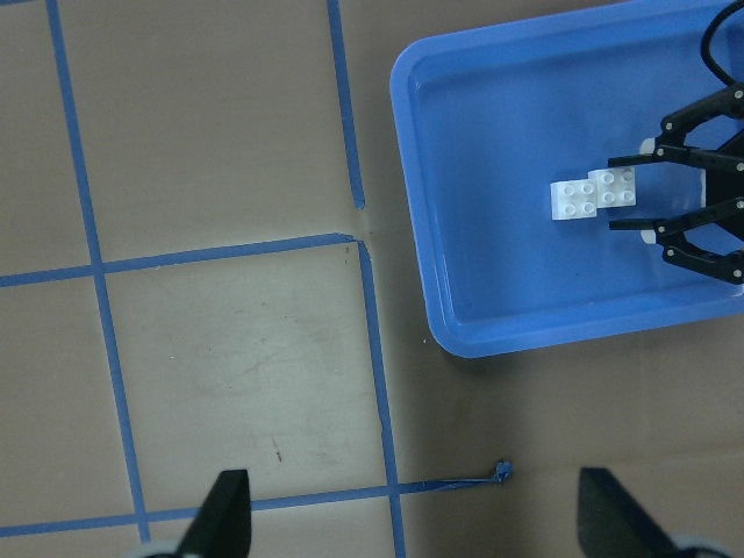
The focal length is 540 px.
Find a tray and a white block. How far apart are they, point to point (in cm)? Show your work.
Tray: pixel (509, 109), depth ≈ 46.4 cm
White block: pixel (574, 197), depth ≈ 45.3 cm
Offset in the image plane ≈ 9.3 cm
Depth offset = 46.4 - 45.3 = 1.1 cm
Distance = √(offset in the image plane² + depth offset²) = √(9.3² + 1.1²) = 9.4 cm
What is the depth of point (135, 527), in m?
0.511
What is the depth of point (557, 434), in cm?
49.6
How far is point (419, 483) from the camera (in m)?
0.503
